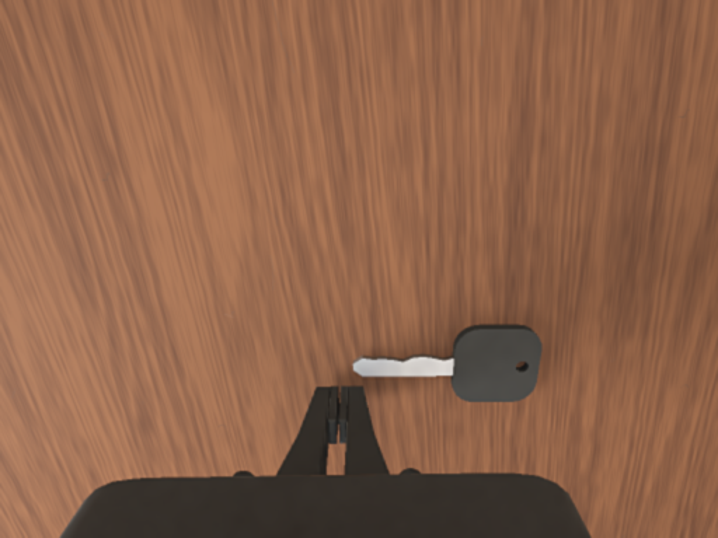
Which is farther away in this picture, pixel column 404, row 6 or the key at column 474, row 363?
The key at column 474, row 363 is the more distant one.
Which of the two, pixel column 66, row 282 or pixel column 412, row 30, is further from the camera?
I'd go with pixel column 66, row 282.
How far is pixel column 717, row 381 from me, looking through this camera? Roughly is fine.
That's 143 mm.
